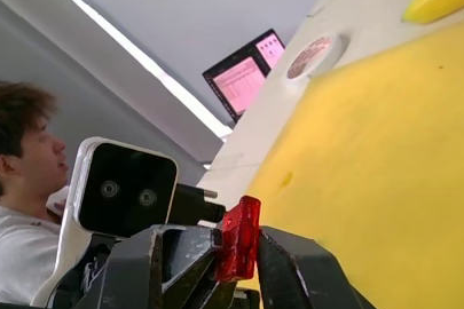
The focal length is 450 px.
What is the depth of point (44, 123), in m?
0.910
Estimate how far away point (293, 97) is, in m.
0.690
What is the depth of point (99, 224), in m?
0.215
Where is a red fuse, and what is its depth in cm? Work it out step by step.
Pixel: (237, 239)
Endpoints: (234, 281), (244, 197)
Size in the image = √((244 − 234)² + (281 − 197)²) = 85 px
Real size ≈ 1.9 cm
Distance from the camera = focal length × real size / size in the image = 450 × 1.9 / 85 = 10.1 cm
